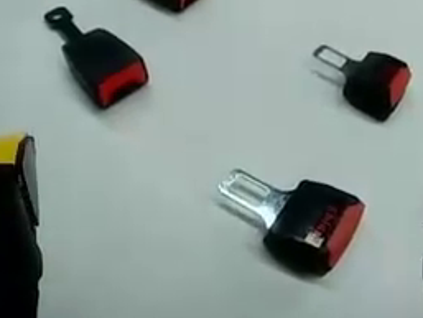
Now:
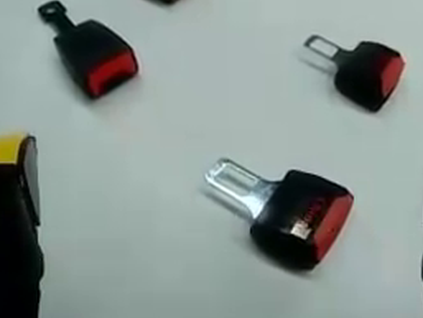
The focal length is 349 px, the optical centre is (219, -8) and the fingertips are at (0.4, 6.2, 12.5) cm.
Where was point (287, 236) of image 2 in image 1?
[301, 244]
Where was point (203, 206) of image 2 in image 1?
[215, 215]
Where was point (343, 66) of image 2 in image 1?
[351, 77]
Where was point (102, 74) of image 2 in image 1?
[112, 84]
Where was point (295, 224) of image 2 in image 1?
[309, 233]
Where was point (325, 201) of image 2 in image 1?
[336, 211]
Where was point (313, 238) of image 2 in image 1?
[326, 246]
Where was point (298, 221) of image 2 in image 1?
[312, 230]
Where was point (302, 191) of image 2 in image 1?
[315, 201]
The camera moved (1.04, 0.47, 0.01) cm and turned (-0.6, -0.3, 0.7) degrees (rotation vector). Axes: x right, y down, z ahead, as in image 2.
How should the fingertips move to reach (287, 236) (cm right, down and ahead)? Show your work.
In image 1: (301, 244)
Lens distortion: too large to triangulate
Estimated depth ~ 15.4 cm
Right of the camera ~ 3.7 cm
Down from the camera ~ 13.3 cm
From the fingertips = (right, down, depth) - fingertips = (3.7, 13.3, 15.4) - (0.4, 6.2, 12.5) = (3.3, 7.1, 2.9) cm
Between the fingers? no
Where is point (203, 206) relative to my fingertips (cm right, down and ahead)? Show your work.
In image 1: (215, 215)
Lens distortion: too large to triangulate
Estimated depth ~ 19.4 cm
Right of the camera ~ -1.0 cm
Down from the camera ~ 13.8 cm
From the fingertips = (right, down, depth) - fingertips = (-1.0, 13.8, 19.4) - (0.4, 6.2, 12.5) = (-1.4, 7.6, 6.9) cm
Between the fingers? no
